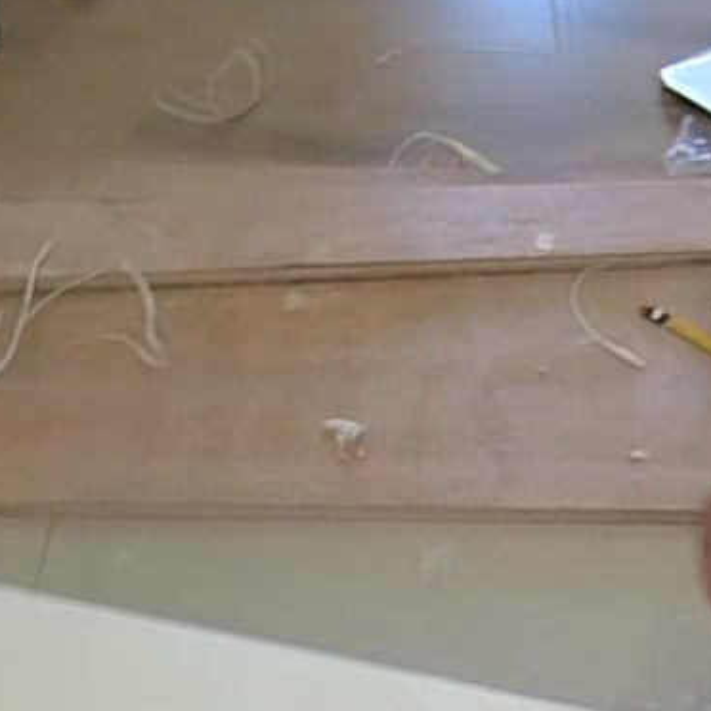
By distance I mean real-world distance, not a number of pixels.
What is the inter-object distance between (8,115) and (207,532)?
0.498m

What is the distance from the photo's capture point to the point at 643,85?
105.8 cm

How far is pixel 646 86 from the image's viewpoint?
105.8 centimetres

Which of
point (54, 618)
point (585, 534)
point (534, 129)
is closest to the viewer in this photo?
point (54, 618)

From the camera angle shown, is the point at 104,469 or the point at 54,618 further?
the point at 104,469

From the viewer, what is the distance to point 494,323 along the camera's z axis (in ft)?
2.763

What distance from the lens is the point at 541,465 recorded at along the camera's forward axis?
75.2 cm

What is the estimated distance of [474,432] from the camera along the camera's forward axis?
77.0cm

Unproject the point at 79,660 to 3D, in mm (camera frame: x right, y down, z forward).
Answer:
(-98, 108, 399)

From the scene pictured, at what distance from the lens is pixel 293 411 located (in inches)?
30.95

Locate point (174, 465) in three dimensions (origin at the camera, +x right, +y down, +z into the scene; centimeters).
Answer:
(-12.3, 7.4, 75.7)

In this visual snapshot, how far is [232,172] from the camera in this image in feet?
3.119

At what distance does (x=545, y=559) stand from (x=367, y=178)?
0.366 m

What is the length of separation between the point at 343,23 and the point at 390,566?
581 millimetres

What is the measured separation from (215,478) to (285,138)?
1.260ft

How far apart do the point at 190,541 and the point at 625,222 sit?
0.429 metres

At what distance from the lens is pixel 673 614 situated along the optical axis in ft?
2.377

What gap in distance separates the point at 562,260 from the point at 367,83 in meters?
0.293

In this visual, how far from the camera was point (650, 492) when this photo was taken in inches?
29.27

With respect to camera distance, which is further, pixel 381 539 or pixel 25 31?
pixel 25 31

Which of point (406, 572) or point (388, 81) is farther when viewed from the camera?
point (388, 81)

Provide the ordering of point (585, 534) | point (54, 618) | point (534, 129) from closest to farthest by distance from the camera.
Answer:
point (54, 618), point (585, 534), point (534, 129)

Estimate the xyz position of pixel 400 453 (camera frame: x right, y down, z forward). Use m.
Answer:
(0.031, 0.068, 0.764)
